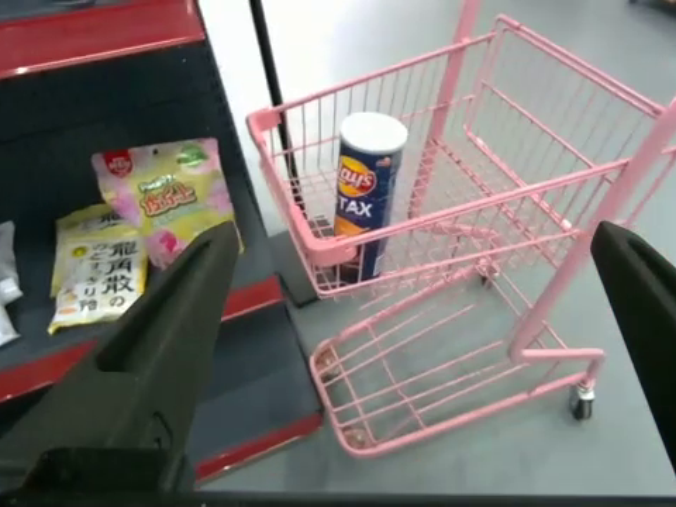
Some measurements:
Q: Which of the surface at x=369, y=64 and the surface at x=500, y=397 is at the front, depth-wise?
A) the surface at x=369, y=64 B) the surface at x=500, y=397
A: B) the surface at x=500, y=397
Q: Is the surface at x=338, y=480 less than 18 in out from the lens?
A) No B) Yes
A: A) No
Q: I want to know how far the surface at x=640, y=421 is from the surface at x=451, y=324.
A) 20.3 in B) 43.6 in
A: A) 20.3 in
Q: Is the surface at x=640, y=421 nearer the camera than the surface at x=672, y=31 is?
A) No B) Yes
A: B) Yes
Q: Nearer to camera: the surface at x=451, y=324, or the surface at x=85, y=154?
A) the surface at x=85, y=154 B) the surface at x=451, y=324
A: A) the surface at x=85, y=154
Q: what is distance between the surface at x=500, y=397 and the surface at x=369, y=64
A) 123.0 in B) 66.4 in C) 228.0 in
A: B) 66.4 in
